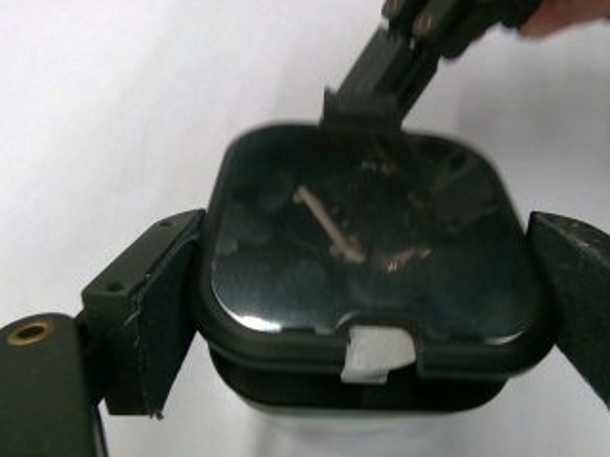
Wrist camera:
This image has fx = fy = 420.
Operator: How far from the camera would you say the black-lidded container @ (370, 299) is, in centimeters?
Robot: 8.0 cm
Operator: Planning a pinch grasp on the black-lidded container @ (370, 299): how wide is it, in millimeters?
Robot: 71 mm
